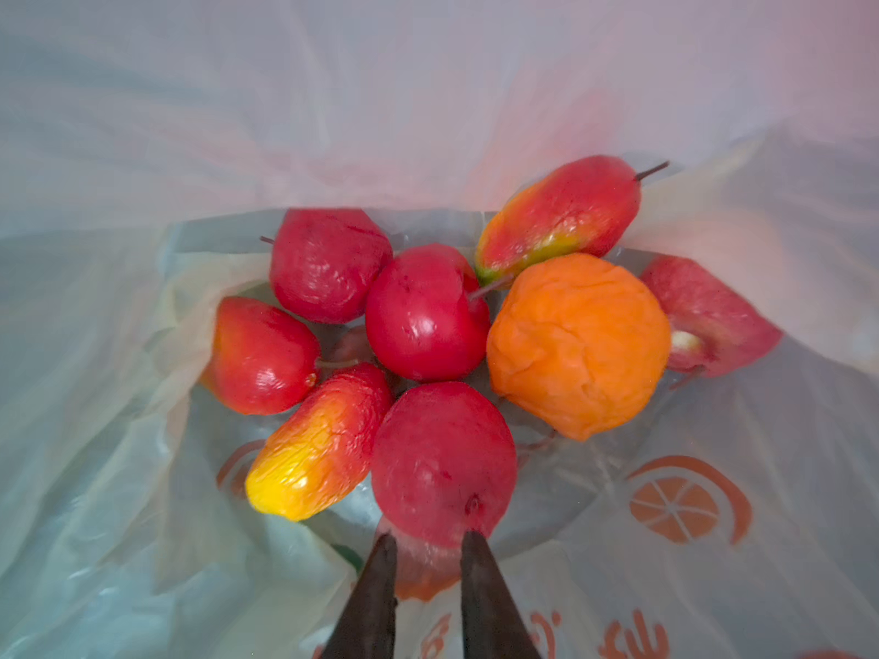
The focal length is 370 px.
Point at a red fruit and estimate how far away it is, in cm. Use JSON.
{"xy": [428, 328], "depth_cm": 15.6}
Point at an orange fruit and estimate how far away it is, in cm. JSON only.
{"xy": [579, 344], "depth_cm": 13.1}
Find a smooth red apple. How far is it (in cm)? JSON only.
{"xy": [722, 335], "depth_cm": 15.2}
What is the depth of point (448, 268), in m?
0.160
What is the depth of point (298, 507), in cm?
15.3
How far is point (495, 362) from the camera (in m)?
0.154
